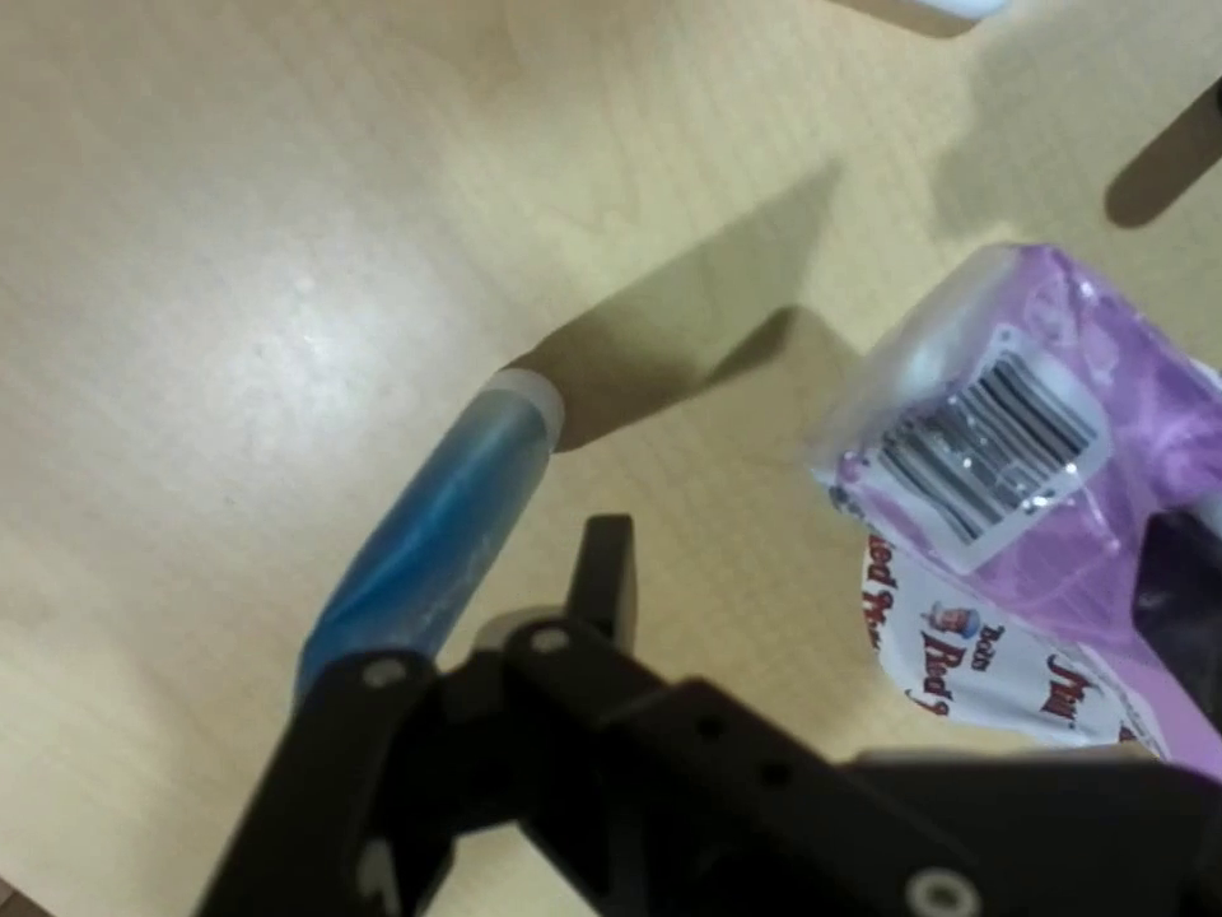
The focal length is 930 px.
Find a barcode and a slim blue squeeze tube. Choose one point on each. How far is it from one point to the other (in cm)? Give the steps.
Barcode: at (985, 456), depth ≈ 16.6 cm
Slim blue squeeze tube: at (420, 564), depth ≈ 17.2 cm
Gap across the image ≈ 10.4 cm
Depth gap = 17.2 - 16.6 = 0.6 cm
Straight-line distance = √(gap across the image² + depth gap²) = √(10.4² + 0.6²) = 10.4 cm
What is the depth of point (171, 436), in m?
0.287
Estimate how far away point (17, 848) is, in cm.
36.5
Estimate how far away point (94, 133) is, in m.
0.251
